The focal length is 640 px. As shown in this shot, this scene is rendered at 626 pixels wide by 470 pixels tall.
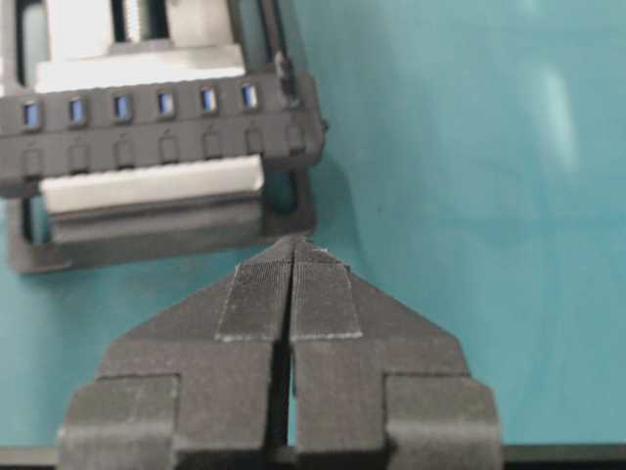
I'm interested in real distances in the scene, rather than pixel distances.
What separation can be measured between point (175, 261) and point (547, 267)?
21.1 centimetres

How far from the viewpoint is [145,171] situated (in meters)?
0.298

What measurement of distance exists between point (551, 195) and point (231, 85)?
201mm

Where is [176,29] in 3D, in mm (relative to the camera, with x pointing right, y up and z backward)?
(-75, 119, -355)

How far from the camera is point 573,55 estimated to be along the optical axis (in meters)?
0.414

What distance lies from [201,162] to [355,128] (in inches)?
4.52

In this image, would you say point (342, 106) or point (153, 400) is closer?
point (153, 400)

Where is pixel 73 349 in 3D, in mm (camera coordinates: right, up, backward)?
(-120, -54, -323)

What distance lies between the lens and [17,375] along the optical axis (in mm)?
315

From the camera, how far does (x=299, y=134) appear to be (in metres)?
0.314

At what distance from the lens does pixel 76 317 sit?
0.328 meters

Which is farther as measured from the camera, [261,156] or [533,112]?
[533,112]

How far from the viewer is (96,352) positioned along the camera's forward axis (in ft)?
1.061

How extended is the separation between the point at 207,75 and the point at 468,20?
191mm

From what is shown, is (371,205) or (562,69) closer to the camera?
(371,205)

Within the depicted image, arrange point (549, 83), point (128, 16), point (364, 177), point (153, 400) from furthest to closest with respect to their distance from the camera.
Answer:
point (549, 83) → point (364, 177) → point (128, 16) → point (153, 400)

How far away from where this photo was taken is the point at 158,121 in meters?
0.306

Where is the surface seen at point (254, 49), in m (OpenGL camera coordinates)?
(-0.034, 0.118, -0.390)

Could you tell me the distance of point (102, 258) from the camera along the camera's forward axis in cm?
32.3

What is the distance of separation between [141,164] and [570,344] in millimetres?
249

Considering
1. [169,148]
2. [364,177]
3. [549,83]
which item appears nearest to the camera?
[169,148]

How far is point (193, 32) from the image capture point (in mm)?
356

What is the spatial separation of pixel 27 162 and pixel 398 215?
0.197 metres
